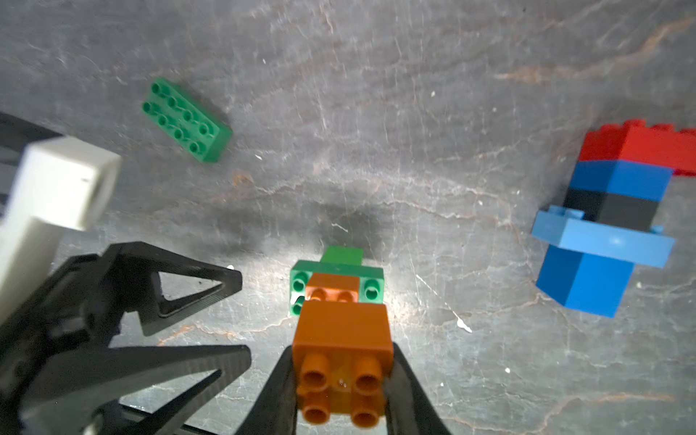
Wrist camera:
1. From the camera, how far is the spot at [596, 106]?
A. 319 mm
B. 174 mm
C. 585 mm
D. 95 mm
B
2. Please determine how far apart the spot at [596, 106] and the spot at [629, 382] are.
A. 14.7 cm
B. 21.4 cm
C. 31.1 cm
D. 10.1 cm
B
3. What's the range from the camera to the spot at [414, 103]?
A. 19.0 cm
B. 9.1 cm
A
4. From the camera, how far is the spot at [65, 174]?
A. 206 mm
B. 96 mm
B
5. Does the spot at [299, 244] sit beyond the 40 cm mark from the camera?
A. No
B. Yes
A
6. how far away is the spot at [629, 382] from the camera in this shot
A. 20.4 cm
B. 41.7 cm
A
